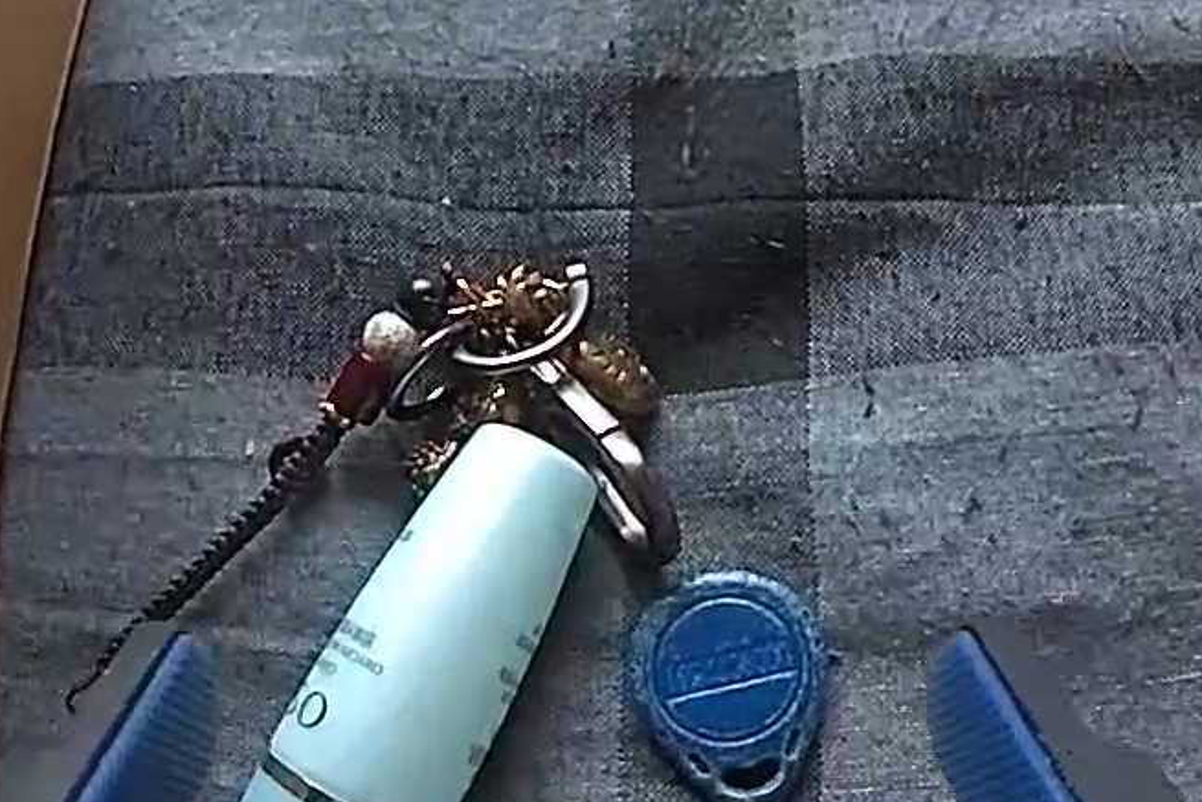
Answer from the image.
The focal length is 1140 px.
How far does the pale blue tube @ (375, 755) lie from the point of view of this shot?
[A] 5.3 in
[B] 1.8 in
[C] 3.1 in
Answer: A
More than 0.5 in wide: is that true of the blue round fob @ (731, 654)?
[A] No
[B] Yes
Answer: B
